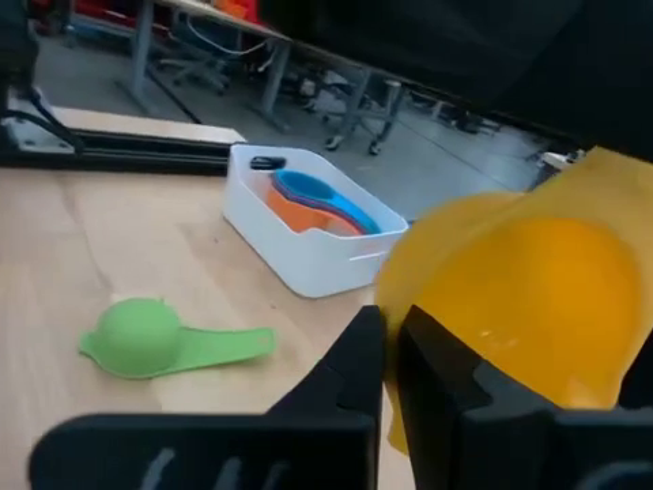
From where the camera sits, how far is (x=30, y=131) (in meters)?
0.460

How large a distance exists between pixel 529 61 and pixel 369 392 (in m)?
0.057

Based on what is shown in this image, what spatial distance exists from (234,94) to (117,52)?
0.981 m

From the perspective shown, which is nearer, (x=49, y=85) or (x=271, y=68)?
(x=49, y=85)

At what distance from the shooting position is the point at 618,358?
126 millimetres

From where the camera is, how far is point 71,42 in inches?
137.22

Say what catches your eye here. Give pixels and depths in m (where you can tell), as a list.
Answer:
- orange cup [316, 219]
- bowl [540, 287]: 0.122 m

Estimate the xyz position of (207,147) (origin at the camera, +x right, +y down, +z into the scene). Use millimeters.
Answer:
(-161, -133, 607)

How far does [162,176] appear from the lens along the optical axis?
1.778ft

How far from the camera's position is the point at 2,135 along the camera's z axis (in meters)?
0.435

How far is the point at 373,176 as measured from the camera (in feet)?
11.558

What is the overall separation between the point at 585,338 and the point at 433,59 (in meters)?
0.097

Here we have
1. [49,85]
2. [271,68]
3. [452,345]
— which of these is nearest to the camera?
[452,345]

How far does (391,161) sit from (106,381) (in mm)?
3910

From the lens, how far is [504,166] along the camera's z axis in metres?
5.178

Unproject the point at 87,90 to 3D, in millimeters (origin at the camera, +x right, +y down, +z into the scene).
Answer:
(-1482, -960, 2773)

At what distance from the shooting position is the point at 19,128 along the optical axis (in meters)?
0.455

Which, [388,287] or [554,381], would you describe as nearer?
[388,287]
